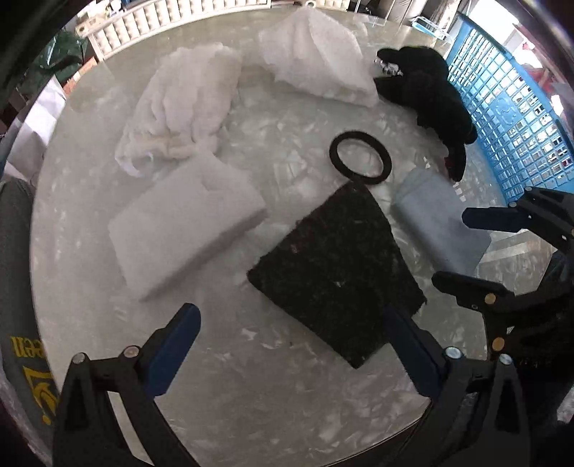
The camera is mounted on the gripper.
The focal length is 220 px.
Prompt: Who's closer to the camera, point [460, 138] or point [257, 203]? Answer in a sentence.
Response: Point [257, 203] is closer.

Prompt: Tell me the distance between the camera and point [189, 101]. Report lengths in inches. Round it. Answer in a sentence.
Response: It's 5 in away.

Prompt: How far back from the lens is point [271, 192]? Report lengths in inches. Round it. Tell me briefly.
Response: 5 in from the camera.

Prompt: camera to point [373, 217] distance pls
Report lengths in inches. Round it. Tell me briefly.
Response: Depth: 5 in.

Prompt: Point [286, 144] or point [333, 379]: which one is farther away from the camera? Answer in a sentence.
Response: Point [286, 144] is the farther one.

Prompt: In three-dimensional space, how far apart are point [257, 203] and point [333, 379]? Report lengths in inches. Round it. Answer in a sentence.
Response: It comes to 4 in.

